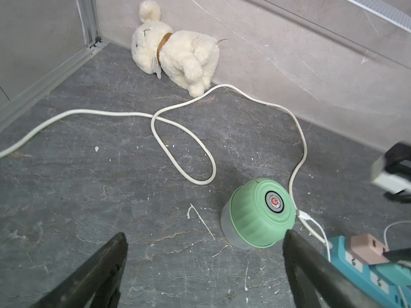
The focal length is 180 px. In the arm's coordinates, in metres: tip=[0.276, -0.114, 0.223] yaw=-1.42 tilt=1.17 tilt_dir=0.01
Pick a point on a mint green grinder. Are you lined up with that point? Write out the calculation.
Mint green grinder: at (260, 211)
Spot straight below the gripper: (160, 276)
Offset right in the picture ≈ 0.106 m
Offset up in the picture ≈ 0.060 m
Picture right, in the arm's axes = (cos(yaw), sin(yaw)) = (cos(-1.42), sin(-1.42)) = (0.150, -0.989)
Picture up, in the arm's axes = (-sin(yaw), cos(yaw)) = (0.989, 0.150)
Move = offset right · picture right + offset up · picture up = 0.106 · (0.150, -0.989) + 0.060 · (0.989, 0.150) = (0.075, -0.096) m
Target = tip + move = (0.276, -0.114) + (0.075, -0.096) = (0.351, -0.210) m
Distance to move = √(0.075² + (-0.096)²) = 0.122 m
Lined up (within 0.02 m)? 0.122 ≥ 0.02, so no
